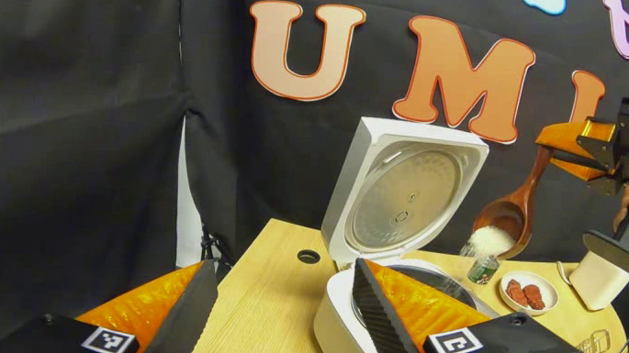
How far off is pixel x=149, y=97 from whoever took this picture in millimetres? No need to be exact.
674 mm

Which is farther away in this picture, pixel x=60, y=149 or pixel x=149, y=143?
pixel x=149, y=143

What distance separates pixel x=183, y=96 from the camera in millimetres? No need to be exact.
815 mm

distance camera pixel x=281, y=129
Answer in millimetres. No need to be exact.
825 mm

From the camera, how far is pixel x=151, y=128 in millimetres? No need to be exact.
704 mm

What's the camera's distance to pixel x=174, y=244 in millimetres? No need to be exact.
1036 mm

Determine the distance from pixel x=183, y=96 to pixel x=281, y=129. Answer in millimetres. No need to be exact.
338 mm

